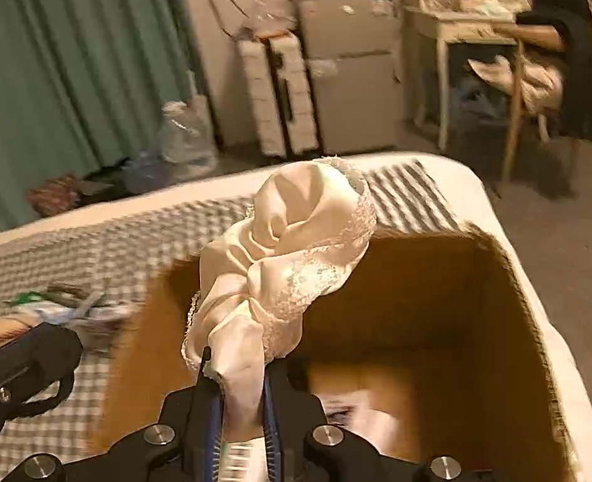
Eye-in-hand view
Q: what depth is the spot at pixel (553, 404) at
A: 0.176 metres
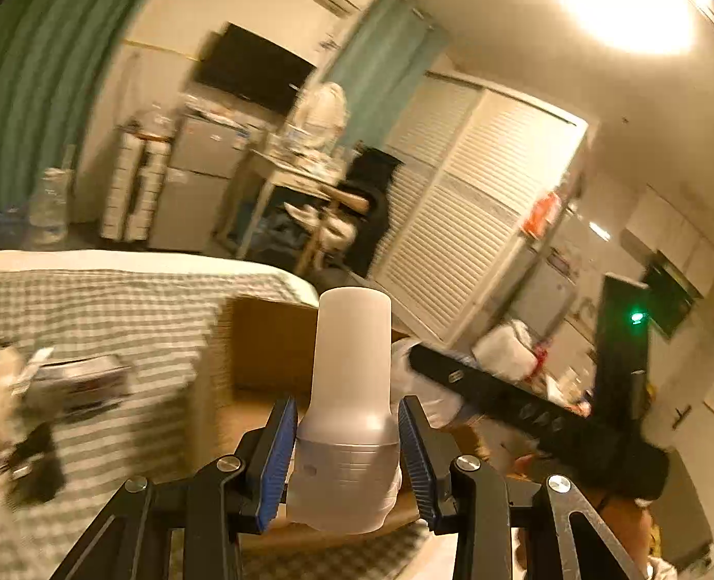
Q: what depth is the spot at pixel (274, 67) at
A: 1.639 metres
